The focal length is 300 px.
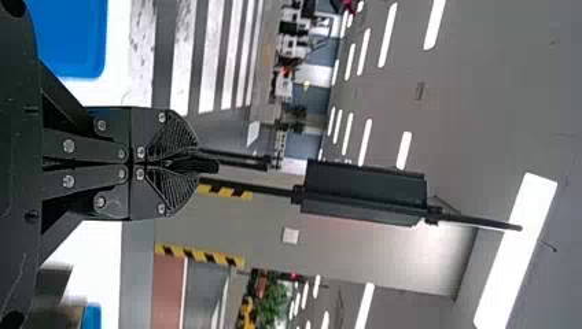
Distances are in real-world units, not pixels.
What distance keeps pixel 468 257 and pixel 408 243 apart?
523mm

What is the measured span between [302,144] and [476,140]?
7.66 metres

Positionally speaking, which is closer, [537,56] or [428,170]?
[537,56]

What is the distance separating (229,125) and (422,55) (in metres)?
2.88

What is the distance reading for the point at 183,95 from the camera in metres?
2.56

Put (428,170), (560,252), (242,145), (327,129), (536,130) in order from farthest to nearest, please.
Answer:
(327,129)
(242,145)
(428,170)
(536,130)
(560,252)

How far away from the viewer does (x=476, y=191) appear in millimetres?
2500

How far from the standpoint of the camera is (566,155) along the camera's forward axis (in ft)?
5.72

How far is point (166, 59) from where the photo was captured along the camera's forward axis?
2172 mm

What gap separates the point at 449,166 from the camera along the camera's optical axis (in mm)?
2986

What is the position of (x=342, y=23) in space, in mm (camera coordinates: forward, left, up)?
(9329, -1602, 4391)

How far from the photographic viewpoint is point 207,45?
2961mm

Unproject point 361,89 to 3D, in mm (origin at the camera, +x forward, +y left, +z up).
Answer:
(7132, -1682, 1760)

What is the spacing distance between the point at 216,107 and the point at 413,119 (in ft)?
8.53

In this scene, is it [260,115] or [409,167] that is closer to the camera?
[409,167]

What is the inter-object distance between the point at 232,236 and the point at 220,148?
72.22 inches

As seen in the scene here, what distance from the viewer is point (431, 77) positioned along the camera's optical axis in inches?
145.24

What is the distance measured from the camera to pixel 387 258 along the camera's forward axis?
7.922 feet

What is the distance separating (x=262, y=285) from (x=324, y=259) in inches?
225.06

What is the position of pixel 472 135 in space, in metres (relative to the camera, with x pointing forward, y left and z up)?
(2.677, -1.643, 0.253)

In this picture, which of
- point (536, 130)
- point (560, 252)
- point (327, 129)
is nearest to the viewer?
point (560, 252)

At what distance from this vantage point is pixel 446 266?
2429 mm
